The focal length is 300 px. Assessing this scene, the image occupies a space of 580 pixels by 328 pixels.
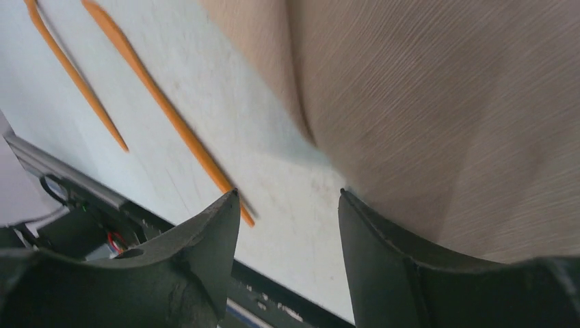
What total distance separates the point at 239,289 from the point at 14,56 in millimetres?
340

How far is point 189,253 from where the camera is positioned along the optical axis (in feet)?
0.25

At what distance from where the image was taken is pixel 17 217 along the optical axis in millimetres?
581

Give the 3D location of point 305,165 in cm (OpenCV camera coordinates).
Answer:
(0.7, 0.1, 15.7)

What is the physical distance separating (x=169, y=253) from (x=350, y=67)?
9.3 cm

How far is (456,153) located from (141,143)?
0.23 meters

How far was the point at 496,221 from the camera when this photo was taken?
0.11 meters

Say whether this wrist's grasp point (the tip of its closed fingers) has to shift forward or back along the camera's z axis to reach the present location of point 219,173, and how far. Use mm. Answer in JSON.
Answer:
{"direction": "forward", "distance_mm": 50}

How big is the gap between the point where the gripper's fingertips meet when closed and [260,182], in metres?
0.04

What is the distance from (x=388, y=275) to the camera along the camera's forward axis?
3.01 inches

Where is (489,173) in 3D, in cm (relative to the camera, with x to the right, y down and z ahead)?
(7.2, 0.3, 10.8)

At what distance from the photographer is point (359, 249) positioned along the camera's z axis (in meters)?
0.11

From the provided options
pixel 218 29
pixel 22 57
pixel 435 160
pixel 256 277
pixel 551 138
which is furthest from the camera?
pixel 22 57

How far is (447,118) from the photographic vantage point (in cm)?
10.7

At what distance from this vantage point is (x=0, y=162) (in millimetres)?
535

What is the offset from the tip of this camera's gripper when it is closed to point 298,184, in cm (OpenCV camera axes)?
(0.5, -0.5, 1.7)

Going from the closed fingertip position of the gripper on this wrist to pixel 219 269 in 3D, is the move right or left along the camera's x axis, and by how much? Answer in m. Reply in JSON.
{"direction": "left", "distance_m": 0.025}

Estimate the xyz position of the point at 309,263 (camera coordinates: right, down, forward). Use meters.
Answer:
(0.011, 0.066, 0.196)

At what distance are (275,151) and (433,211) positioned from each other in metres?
0.08

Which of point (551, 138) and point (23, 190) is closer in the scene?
point (551, 138)

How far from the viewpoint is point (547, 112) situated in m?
0.09

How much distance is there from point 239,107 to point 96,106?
0.17 m

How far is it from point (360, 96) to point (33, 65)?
347mm

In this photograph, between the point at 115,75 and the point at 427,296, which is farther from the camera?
the point at 115,75

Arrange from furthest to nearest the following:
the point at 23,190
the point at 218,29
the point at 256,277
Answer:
the point at 23,190, the point at 256,277, the point at 218,29

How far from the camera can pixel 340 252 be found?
0.570ft

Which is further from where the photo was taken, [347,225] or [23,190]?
[23,190]
